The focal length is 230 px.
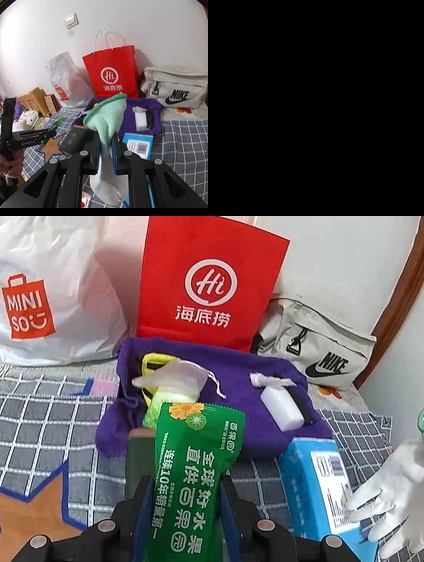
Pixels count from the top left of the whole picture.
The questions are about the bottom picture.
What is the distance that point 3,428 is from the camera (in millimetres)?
221

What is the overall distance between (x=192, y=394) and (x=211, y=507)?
0.685 ft

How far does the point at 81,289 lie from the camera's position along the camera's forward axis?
0.25 m

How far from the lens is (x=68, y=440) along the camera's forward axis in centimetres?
25.0

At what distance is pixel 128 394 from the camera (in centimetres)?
29.8

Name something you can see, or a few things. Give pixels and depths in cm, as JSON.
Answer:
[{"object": "fuzzy purple towel", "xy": [244, 384], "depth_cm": 43.0}, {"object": "checked blanket", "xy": [12, 425], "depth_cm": 23.0}]

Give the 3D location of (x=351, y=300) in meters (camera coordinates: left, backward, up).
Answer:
(-0.405, -0.544, 0.269)

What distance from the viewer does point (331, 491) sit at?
9.68 inches

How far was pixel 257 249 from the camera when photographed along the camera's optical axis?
324mm

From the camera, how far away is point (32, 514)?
166mm

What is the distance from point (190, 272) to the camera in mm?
336

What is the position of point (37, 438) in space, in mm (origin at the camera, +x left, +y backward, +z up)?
(228, -235, -58)

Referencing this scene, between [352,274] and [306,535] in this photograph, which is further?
[352,274]

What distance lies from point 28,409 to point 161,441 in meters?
0.27

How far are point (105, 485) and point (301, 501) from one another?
0.24 meters

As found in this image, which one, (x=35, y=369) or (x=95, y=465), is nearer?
(x=95, y=465)

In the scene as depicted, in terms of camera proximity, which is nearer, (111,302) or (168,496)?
(168,496)

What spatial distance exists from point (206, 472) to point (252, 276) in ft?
1.13
